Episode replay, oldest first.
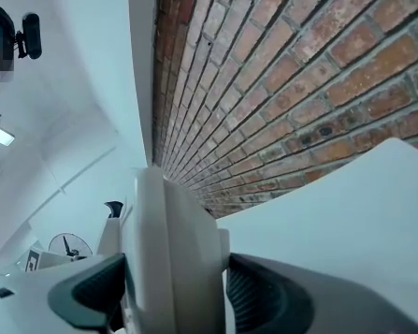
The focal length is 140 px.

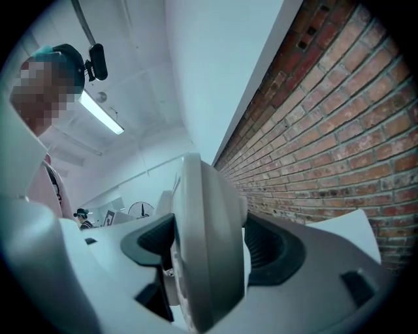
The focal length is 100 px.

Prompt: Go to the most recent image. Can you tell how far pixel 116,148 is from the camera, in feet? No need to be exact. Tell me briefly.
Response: It's about 8 feet away.

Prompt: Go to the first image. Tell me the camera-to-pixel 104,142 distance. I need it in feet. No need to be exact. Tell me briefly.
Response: Maybe 7 feet.

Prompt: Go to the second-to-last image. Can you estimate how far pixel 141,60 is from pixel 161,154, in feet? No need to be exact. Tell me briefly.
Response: About 4 feet apart.

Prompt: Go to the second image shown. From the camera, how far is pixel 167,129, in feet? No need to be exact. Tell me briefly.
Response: The camera is 9 feet from pixel 167,129.

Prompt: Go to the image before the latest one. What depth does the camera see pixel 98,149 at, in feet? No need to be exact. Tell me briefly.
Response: That's 6 feet.

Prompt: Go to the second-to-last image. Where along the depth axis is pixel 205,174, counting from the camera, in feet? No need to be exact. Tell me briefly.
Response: Roughly 3 feet from the viewpoint.

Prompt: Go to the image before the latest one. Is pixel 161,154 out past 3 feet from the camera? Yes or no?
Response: yes

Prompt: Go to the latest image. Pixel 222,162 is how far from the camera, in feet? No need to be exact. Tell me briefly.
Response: It's about 5 feet away.

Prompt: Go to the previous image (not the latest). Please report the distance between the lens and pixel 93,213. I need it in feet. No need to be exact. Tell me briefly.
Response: 6 feet, roughly.

